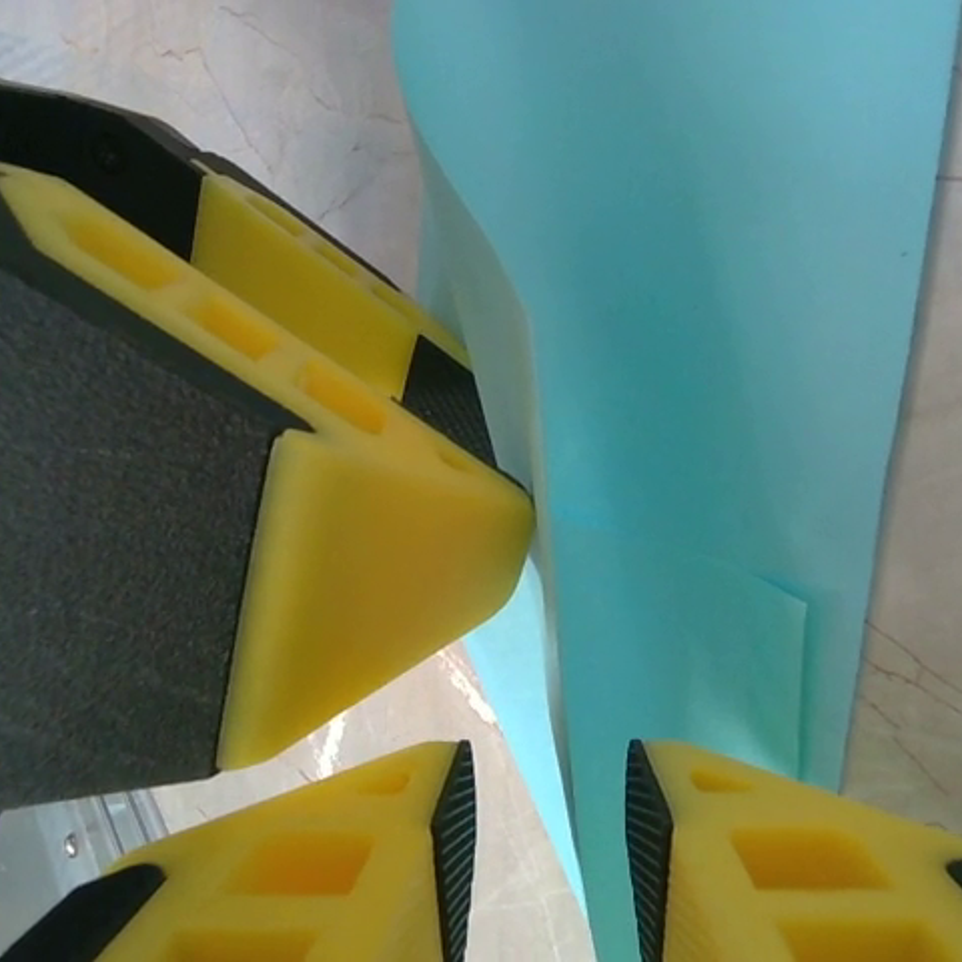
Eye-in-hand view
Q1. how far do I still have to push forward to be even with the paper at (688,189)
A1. That'd be 4 centimeters.

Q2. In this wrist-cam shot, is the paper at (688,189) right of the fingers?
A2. Yes.

